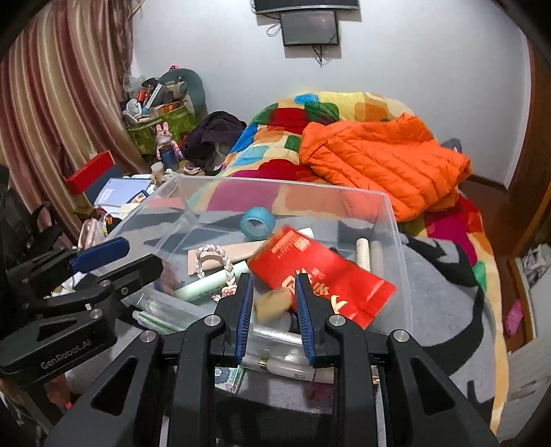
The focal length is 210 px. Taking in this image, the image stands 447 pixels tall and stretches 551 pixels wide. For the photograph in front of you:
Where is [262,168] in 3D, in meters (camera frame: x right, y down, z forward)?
(-0.020, -0.154, 0.531)

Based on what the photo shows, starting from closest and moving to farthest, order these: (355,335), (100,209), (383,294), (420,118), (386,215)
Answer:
(355,335) → (383,294) → (386,215) → (100,209) → (420,118)

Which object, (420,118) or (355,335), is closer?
(355,335)

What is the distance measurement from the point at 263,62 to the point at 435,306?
1781 mm

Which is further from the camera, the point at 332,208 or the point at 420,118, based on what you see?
the point at 420,118

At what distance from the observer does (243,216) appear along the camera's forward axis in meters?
0.264

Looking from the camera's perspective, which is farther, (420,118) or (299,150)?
(420,118)

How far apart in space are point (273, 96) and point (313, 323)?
1.779 meters

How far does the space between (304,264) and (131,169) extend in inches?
76.49

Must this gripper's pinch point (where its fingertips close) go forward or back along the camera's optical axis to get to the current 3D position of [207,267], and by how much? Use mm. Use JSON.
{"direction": "forward", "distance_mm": 89}

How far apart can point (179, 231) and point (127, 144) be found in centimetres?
179.4

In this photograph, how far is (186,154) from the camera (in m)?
0.936

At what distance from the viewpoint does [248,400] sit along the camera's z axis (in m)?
0.122

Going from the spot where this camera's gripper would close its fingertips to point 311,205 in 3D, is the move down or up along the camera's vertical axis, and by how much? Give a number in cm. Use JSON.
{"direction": "up", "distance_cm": 6.1}

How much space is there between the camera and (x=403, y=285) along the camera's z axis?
112 mm

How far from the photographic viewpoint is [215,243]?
261 millimetres

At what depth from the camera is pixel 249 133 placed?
0.765 metres

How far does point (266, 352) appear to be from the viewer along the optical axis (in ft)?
0.429

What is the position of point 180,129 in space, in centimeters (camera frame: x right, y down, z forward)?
(-73.3, -80.1, 148.6)

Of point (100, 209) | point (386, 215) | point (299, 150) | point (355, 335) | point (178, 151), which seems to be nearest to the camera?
point (355, 335)

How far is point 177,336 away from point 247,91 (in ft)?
6.047

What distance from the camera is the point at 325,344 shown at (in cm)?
6.8

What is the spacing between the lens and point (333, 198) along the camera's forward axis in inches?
8.41

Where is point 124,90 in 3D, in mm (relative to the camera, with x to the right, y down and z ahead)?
(-1401, -1317, 1347)

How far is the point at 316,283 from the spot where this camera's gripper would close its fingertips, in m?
0.042

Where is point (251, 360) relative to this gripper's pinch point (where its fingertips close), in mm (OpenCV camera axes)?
(-16, 64, 9)

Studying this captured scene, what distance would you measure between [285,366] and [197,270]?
0.441ft
